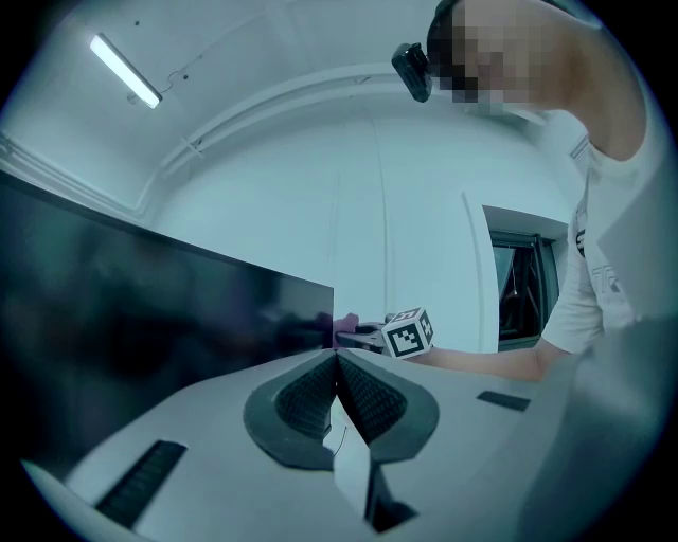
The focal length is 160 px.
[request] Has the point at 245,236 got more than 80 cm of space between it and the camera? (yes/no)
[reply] Yes
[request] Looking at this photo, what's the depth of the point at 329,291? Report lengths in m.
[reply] 0.349
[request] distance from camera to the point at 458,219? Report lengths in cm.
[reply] 77.1
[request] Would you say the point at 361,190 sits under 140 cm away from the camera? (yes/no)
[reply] Yes
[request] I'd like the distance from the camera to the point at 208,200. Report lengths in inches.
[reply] 57.0
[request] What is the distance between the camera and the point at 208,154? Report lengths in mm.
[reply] 1706
